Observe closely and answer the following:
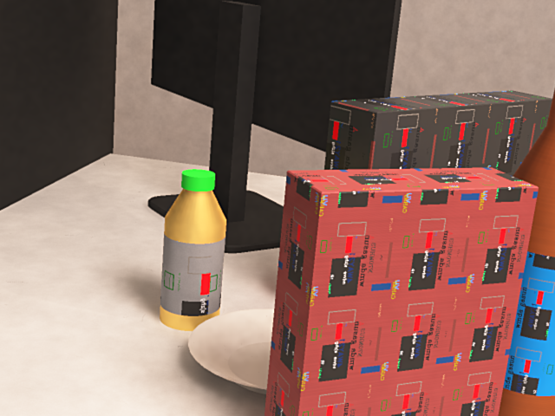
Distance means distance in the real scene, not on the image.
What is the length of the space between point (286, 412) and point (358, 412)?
0.161ft

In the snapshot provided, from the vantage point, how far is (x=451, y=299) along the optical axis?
0.580m

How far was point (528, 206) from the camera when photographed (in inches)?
22.95

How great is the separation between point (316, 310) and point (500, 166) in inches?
16.48

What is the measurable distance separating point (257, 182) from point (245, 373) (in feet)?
2.114

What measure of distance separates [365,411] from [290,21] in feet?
1.739

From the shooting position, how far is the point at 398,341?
57.3cm

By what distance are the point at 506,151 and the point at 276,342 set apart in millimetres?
410

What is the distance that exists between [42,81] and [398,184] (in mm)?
727

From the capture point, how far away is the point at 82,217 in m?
1.084

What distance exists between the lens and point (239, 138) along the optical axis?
1.054 metres

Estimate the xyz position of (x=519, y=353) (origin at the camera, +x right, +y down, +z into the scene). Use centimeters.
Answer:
(18.0, 10.8, 62.7)

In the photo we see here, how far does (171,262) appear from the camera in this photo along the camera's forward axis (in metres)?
0.773

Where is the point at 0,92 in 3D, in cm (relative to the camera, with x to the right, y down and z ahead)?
(-33.5, -14.0, 103.9)

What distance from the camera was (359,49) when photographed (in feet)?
2.865

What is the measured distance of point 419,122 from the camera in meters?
0.772

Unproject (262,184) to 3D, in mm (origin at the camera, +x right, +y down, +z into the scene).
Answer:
(-23, -37, 1318)

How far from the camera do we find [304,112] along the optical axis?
0.964 m
